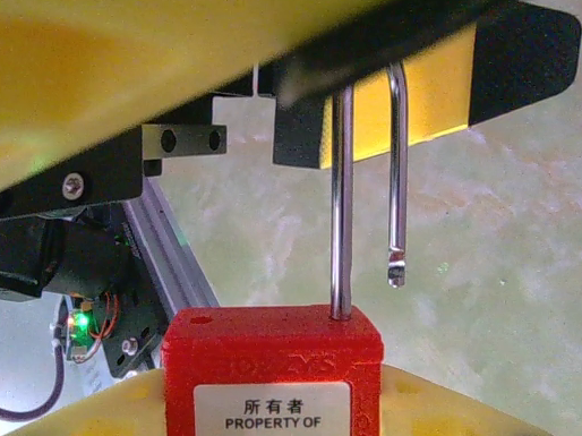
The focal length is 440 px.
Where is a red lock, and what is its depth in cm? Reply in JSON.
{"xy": [273, 387], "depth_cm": 7.4}
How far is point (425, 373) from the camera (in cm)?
21.7
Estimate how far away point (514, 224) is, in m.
0.209
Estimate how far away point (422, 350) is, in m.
0.221
